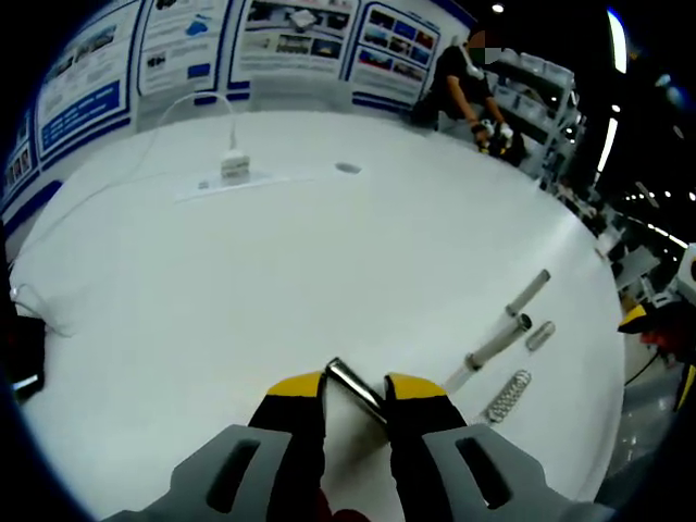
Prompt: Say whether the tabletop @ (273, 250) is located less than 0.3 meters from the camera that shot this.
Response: yes

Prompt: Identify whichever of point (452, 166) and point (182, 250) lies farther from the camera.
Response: point (452, 166)

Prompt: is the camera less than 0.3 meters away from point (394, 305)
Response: yes

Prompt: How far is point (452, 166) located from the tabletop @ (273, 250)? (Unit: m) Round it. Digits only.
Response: 0.53

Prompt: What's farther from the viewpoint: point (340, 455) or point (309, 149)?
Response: point (309, 149)

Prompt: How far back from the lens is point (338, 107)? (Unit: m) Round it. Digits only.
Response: 0.79

